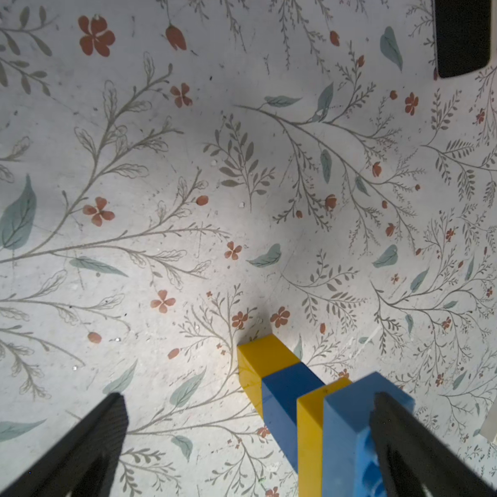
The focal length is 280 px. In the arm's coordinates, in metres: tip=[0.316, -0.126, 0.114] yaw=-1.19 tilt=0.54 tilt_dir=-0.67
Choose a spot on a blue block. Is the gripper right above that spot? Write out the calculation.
Blue block: at (295, 380)
Where the gripper would land: (175, 302)
Error right in the image ≈ 0.059 m
Error up in the image ≈ -0.042 m
Image right, in the arm's axes = (cos(yaw), sin(yaw)) = (cos(-1.19), sin(-1.19)) = (0.372, -0.928)
Image up, in the arm's axes = (-sin(yaw), cos(yaw)) = (0.928, 0.372)
Move = error right * image right + error up * image up = 0.059 * (0.372, -0.928) + (-0.042) * (0.928, 0.372) = (-0.017, -0.070) m
New position = tip + move = (0.316, -0.126) + (-0.017, -0.070) = (0.299, -0.196) m
Length of the move = sqrt((-0.017)^2 + (-0.070)^2) = 0.072 m
Lined up (within 0.02 m)? 0.072 >= 0.02, so no
